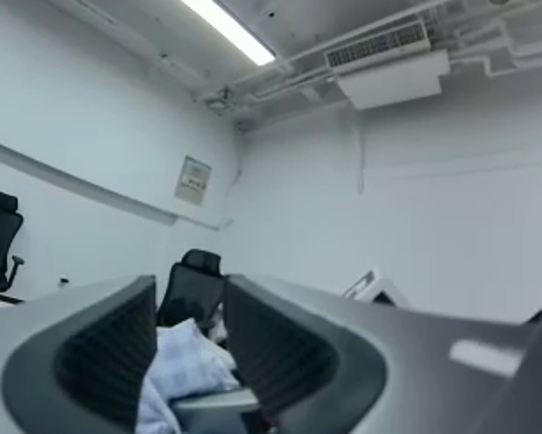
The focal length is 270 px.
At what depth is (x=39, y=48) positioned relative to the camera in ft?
5.087

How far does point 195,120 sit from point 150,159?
84.5 cm

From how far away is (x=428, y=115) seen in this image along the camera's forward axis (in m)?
2.500

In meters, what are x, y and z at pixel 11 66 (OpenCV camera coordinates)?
(-2.332, -1.279, 1.389)

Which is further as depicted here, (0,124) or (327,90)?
(327,90)

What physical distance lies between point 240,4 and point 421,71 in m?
1.711

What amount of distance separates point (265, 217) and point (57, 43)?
3.090 meters

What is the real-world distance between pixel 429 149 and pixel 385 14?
1.310 meters

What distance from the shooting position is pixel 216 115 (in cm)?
343.4

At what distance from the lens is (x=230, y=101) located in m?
3.129

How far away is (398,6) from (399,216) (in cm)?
188.6

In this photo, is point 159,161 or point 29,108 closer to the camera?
point 29,108

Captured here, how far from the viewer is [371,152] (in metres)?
2.779

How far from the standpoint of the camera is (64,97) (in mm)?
1871

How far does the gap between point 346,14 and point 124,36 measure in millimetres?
2342

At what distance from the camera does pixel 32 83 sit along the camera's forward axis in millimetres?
1594

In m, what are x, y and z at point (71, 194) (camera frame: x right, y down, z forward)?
(-1.946, -0.124, 2.161)

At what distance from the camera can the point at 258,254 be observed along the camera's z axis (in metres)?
3.226

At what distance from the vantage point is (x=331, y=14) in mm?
2113

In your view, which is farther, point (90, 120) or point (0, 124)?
point (90, 120)

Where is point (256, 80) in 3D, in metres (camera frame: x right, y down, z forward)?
(-0.110, -1.669, 3.018)
